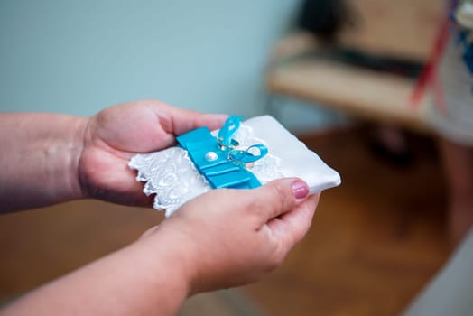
Find the depth of the lace trim. No need to be exact.
Answer: It's 22 in away.
Camera distance of the blue satin ribbon located at column 222, row 156? No need to be exact.
Answer: Roughly 22 in from the viewpoint.
